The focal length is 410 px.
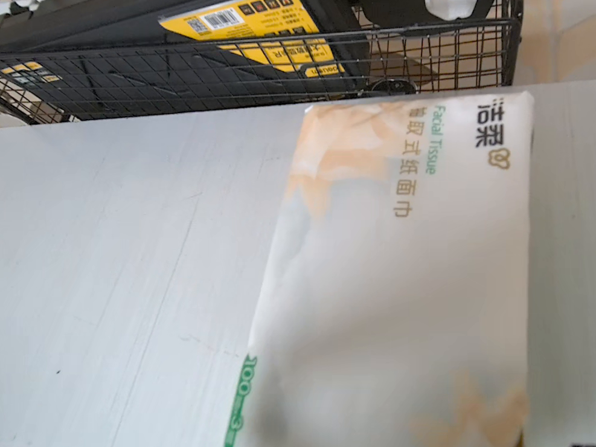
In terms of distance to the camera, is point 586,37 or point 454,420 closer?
point 454,420

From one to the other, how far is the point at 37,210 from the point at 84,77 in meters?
0.085

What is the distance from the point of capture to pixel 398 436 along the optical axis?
0.100m

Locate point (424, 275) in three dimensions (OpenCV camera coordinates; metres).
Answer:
(0.038, 0.014, 0.116)

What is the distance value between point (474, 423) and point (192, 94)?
244 mm

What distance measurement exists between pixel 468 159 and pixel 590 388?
0.293 feet

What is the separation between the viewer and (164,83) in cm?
27.2

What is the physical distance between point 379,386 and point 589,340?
0.091 m

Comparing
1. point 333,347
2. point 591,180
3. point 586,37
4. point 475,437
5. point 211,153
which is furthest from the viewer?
point 586,37

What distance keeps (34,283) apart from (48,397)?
69 mm

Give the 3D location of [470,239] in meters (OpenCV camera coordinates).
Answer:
(0.052, 0.004, 0.115)

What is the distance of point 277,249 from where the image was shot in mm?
143

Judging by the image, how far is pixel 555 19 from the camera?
342mm

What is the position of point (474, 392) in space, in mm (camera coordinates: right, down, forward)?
(46, 41, 97)

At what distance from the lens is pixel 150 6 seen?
0.217 meters

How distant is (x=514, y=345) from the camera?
0.320ft

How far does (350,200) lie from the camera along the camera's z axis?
0.139m

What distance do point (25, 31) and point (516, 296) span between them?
0.294 meters

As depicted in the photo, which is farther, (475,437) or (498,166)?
(498,166)

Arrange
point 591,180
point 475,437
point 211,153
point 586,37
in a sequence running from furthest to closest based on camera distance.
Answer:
point 586,37 > point 211,153 > point 591,180 > point 475,437

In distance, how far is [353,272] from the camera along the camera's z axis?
4.98 inches

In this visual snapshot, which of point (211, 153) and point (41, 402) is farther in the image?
point (211, 153)

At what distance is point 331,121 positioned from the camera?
0.161m
